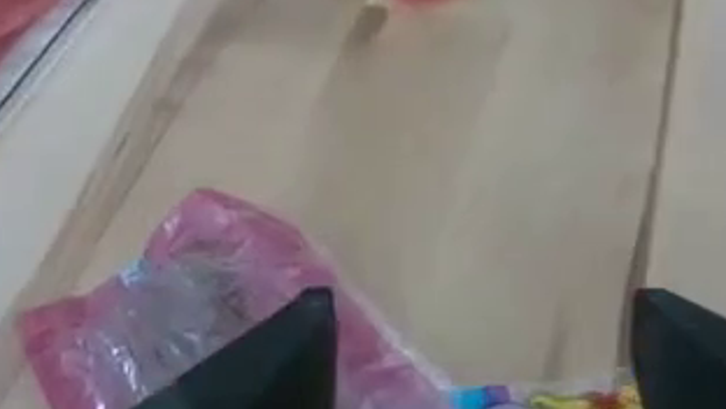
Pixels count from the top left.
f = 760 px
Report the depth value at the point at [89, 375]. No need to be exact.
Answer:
6 in.
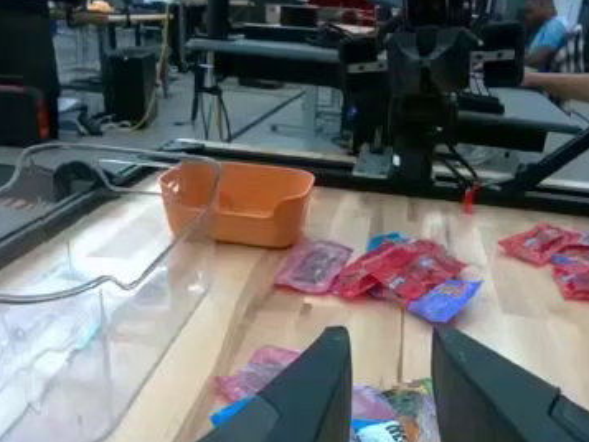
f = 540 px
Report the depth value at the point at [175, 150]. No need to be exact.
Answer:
33 in.
